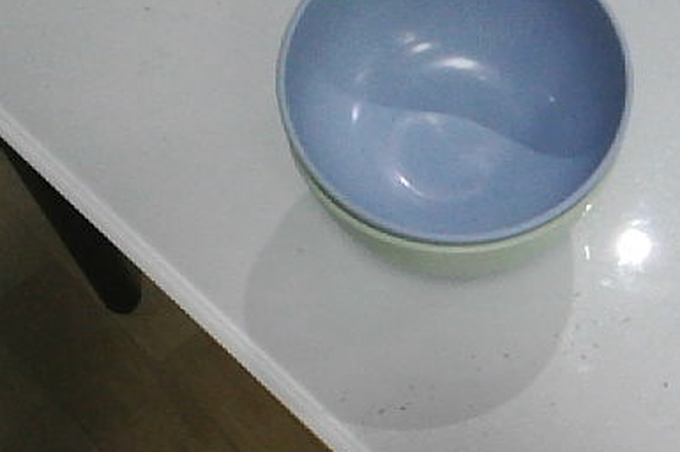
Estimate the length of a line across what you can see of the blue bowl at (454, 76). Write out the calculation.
True size ≈ 13.3 cm
Edges: (278, 90), (627, 90)
Size in pixels = 627 − 278 = 349 px
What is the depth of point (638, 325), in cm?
36.5
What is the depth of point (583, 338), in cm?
36.3
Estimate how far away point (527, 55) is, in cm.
37.9
